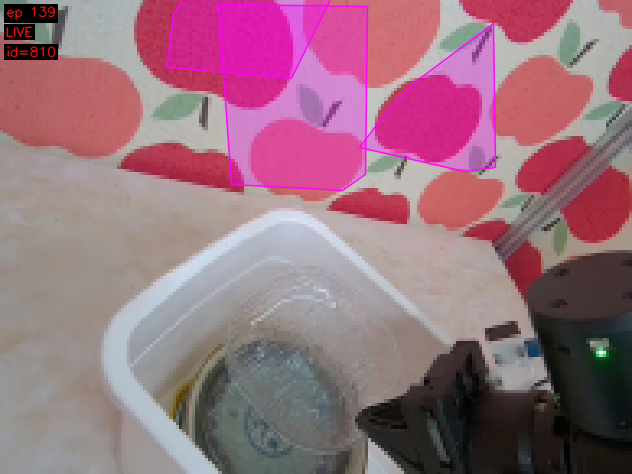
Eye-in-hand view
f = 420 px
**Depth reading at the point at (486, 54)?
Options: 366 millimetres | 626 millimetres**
626 millimetres

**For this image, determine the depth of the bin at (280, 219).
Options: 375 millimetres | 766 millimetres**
375 millimetres

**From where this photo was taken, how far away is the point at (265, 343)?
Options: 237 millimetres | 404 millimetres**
404 millimetres

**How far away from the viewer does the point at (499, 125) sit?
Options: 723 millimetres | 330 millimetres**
723 millimetres

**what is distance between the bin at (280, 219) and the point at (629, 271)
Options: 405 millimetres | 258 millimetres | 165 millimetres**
258 millimetres

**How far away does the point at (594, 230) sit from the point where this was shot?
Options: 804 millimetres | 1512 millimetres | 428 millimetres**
804 millimetres

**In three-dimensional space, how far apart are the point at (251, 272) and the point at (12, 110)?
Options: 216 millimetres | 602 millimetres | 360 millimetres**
360 millimetres

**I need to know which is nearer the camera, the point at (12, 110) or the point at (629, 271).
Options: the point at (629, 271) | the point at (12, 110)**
the point at (629, 271)

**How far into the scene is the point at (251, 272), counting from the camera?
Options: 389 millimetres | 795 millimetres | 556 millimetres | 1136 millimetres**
389 millimetres

